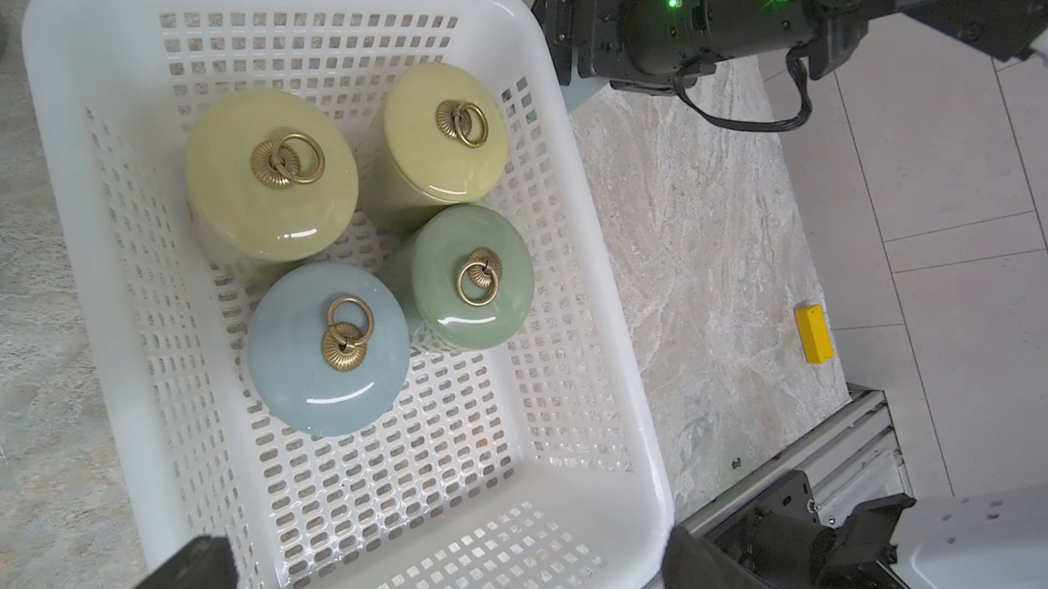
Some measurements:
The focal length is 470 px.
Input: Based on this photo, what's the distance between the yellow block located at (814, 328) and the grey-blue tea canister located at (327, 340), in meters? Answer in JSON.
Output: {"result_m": 0.584}
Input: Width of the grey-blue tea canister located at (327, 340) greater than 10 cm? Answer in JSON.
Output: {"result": false}
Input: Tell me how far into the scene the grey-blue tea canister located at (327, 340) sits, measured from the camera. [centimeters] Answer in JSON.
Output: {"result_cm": 21.7}
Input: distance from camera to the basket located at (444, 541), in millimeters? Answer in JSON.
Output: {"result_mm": 306}
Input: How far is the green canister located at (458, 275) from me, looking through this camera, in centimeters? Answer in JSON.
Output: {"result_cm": 25.7}
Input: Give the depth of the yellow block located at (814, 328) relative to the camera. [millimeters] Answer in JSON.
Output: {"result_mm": 550}
